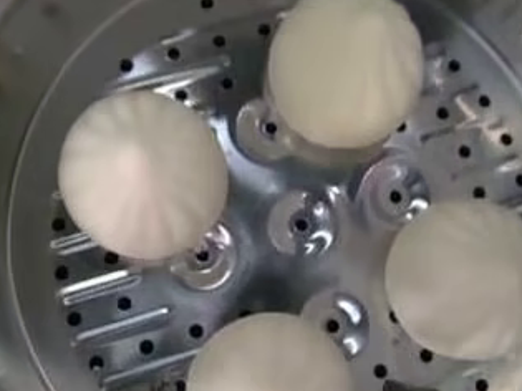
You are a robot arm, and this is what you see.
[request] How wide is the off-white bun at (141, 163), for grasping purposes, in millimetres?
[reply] 73 millimetres
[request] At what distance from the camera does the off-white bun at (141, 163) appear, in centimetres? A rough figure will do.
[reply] 23 centimetres
